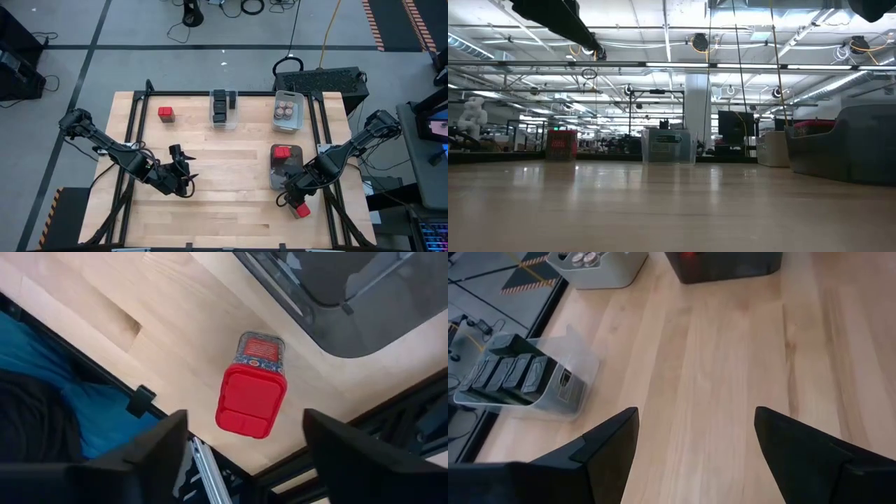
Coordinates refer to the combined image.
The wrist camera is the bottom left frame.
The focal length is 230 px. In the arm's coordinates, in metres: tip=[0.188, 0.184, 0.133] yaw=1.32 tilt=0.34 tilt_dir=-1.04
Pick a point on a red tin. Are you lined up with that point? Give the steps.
Red tin: at (250, 394)
Going straight down, the gripper lands at: (270, 321)
Offset right in the picture ≈ -0.005 m
Offset up in the picture ≈ -0.028 m
Picture right, in the arm's axes = (cos(yaw), sin(yaw)) = (cos(1.32), sin(1.32)) = (0.248, 0.969)
Picture up, in the arm's axes = (-sin(yaw), cos(yaw)) = (-0.969, 0.248)
Move = offset right × picture right + offset up × picture up = -0.005 × (0.248, 0.969) + (-0.028) × (-0.969, 0.248) = (0.026, -0.012) m
Target = tip + move = (0.188, 0.184) + (0.026, -0.012) = (0.214, 0.172) m
Distance to move = √(0.026² + (-0.012)²) = 0.029 m
Lined up (within 0.02 m)? 0.029 ≥ 0.02, so no
